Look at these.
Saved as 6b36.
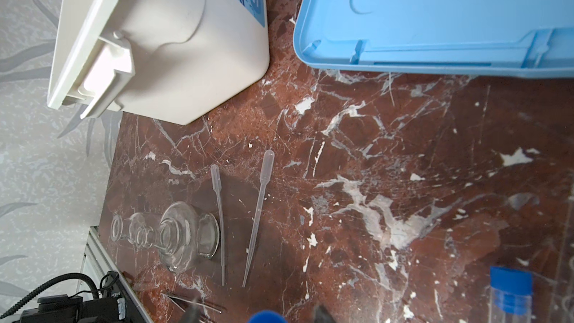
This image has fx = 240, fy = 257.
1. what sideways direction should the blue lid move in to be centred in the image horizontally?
Left.
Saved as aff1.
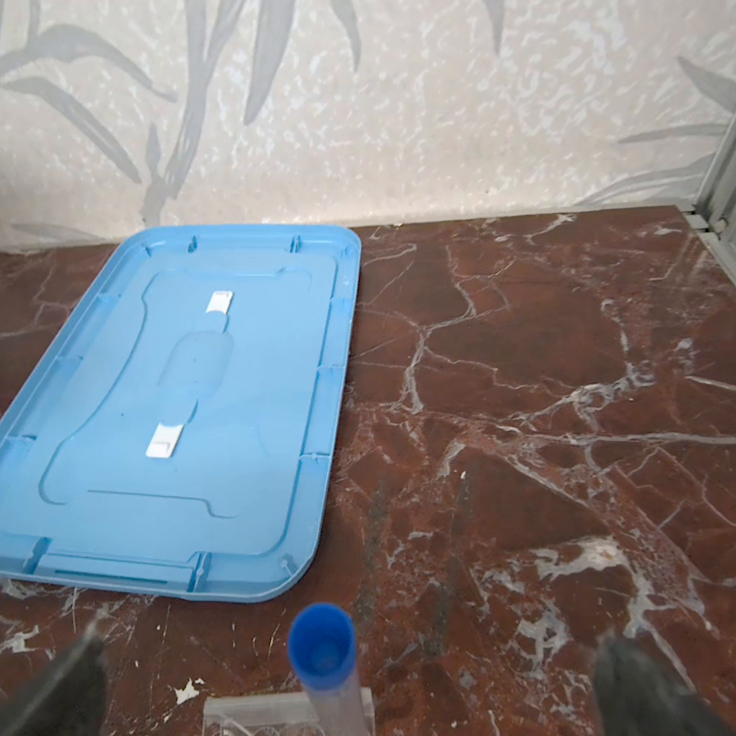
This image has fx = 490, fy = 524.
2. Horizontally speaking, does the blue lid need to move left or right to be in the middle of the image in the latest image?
Right.
